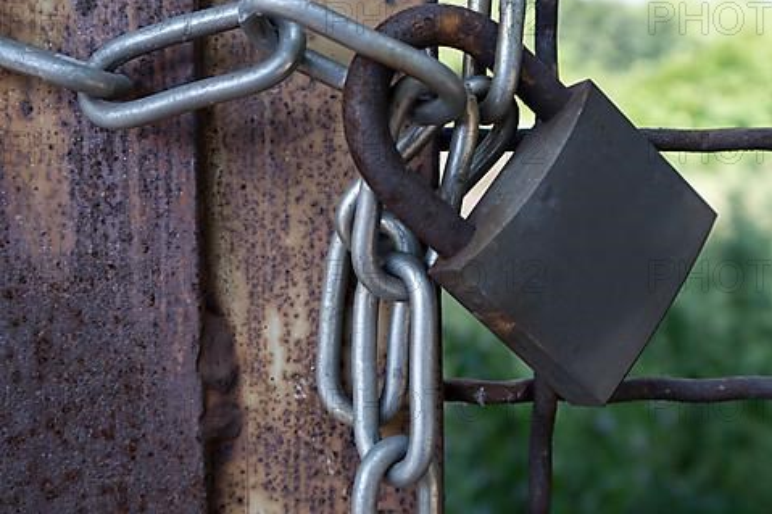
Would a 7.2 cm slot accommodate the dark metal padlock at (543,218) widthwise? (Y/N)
Y.
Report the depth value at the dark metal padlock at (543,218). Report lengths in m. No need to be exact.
0.33 m.
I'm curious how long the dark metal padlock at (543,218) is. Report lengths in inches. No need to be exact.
3 in.
